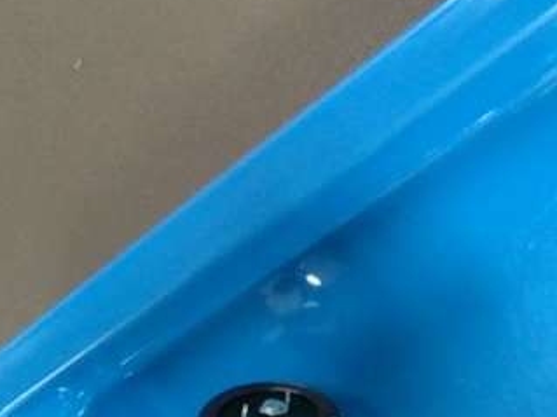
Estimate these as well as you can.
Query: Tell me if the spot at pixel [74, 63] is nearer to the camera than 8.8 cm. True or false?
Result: false
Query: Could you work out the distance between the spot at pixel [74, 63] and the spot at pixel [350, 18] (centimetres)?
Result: Around 7.1 cm.
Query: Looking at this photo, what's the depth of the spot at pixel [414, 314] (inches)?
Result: The spot at pixel [414, 314] sits about 6.2 in away.
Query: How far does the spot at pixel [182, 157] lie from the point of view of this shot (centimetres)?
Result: Roughly 16.9 cm.
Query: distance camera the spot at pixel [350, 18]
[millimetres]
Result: About 150 mm.
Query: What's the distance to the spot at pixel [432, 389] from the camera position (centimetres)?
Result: Roughly 15.9 cm.
